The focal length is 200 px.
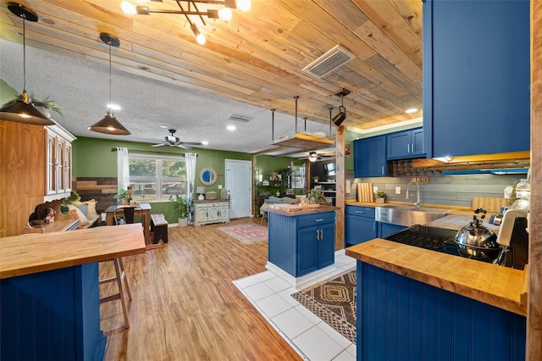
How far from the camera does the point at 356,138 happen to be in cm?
432

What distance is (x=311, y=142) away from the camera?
2889 mm

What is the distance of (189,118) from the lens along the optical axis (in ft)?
11.8

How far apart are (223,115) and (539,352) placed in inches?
145

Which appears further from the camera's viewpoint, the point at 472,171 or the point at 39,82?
the point at 472,171

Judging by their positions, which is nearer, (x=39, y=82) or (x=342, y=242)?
(x=39, y=82)

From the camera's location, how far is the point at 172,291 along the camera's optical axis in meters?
2.47

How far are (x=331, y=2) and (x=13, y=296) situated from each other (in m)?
2.44

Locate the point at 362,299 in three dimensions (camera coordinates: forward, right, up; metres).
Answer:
(1.18, 0.53, -0.69)

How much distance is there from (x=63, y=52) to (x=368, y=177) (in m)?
4.69

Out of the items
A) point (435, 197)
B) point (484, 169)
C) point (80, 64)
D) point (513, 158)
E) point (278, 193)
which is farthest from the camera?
point (278, 193)

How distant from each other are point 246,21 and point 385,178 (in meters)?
3.82

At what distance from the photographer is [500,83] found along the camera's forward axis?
82 centimetres

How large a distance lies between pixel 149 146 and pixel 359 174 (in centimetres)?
562

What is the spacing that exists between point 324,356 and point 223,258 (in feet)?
7.74

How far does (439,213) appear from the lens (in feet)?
9.76

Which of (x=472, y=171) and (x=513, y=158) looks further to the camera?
(x=472, y=171)

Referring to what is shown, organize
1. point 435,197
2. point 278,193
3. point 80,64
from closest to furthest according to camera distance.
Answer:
point 80,64, point 435,197, point 278,193

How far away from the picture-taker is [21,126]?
208 cm

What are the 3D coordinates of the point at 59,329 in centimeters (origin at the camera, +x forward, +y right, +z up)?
(114, -119, -83)

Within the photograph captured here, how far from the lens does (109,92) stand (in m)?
2.60

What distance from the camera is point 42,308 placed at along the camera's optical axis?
1.10 meters

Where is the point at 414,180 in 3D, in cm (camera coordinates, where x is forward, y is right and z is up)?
(368, 261, -1)
